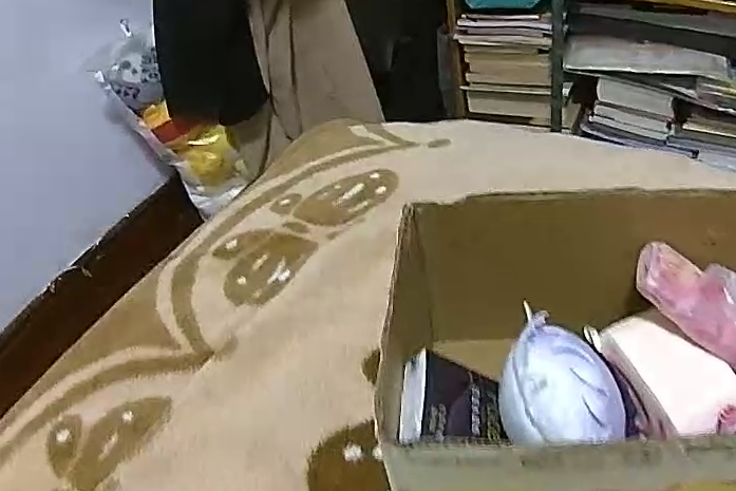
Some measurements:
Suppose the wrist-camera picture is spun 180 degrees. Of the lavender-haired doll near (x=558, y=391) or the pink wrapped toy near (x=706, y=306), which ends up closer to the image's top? The lavender-haired doll.
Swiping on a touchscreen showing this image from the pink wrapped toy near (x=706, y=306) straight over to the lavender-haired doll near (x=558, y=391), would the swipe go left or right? Left.
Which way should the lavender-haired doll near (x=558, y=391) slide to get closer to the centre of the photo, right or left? Left.
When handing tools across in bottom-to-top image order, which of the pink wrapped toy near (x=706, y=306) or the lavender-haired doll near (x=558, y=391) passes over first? The lavender-haired doll.
